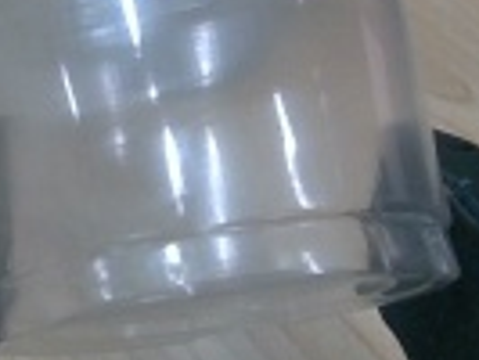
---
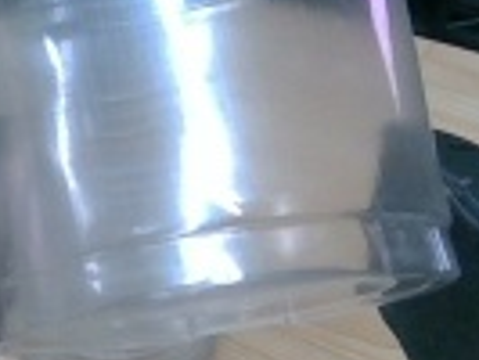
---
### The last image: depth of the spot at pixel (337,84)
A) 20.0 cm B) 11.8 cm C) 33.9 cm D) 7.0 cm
D

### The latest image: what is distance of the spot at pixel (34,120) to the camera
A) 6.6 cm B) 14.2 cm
A

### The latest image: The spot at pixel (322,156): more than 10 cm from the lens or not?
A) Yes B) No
B

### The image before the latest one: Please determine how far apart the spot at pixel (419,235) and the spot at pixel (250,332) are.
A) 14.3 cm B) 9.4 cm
A

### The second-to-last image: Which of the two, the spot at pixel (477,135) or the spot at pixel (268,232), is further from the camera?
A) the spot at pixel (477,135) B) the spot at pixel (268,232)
A

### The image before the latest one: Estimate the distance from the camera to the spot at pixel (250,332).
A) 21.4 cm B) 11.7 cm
A

